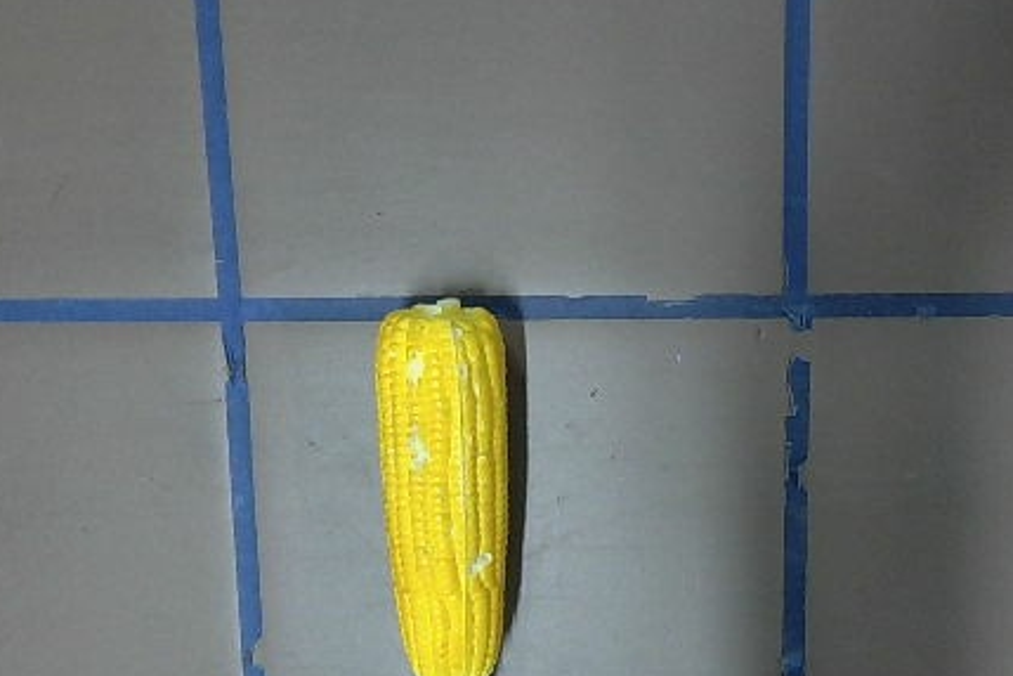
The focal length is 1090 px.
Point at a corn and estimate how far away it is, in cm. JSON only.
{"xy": [440, 360], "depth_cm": 41.8}
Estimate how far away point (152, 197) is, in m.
0.457
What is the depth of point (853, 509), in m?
0.469
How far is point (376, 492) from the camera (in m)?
0.476
